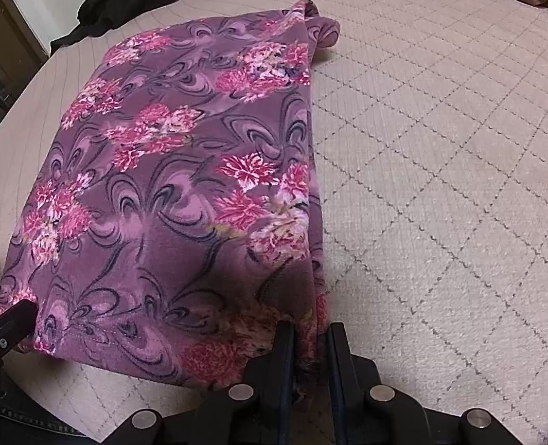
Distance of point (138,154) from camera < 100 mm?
nope

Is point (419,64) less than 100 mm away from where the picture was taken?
nope

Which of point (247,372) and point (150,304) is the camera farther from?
Probably point (150,304).

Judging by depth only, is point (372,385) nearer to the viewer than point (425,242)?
yep

